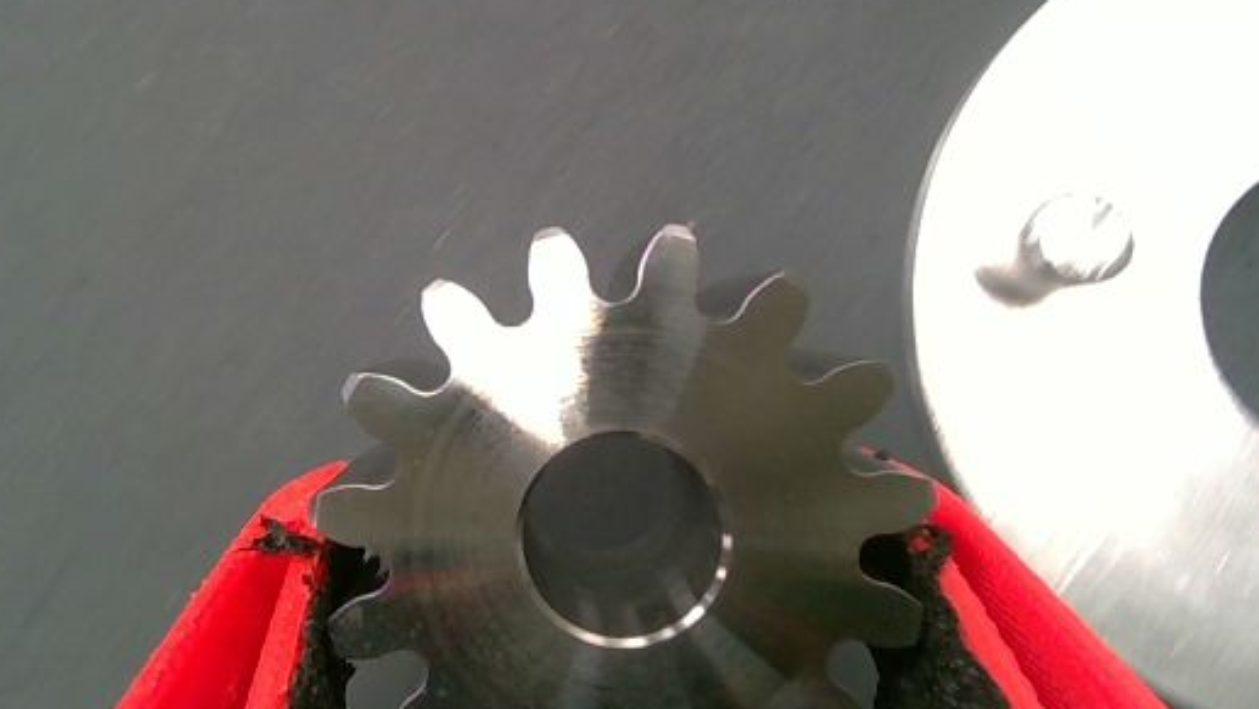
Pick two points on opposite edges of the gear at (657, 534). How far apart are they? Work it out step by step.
True span: about 4.4 cm
Edges: (340, 541), (900, 529)
Span in pixels = sqrt((900 - 340)^2 + (541 - 529)^2) = 560 px
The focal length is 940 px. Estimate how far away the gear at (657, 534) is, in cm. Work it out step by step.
Distance = focal length * true span / span in pixels = 940 * 4.4 / 560 = 7.4 cm
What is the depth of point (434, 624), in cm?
7.2
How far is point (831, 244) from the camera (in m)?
0.16
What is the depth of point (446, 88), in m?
0.17
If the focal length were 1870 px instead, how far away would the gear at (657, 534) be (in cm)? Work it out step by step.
Distance = focal length * true span / span in pixels = 1870 * 4.4 / 560 = 14.7 cm
